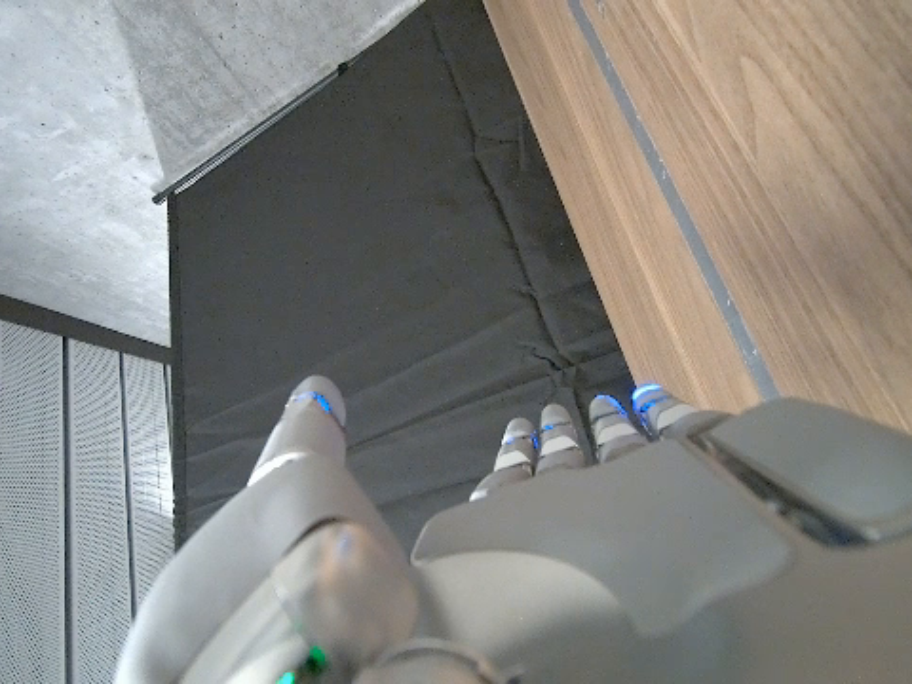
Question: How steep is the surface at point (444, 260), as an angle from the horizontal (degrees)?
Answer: Approximately 79 degrees.

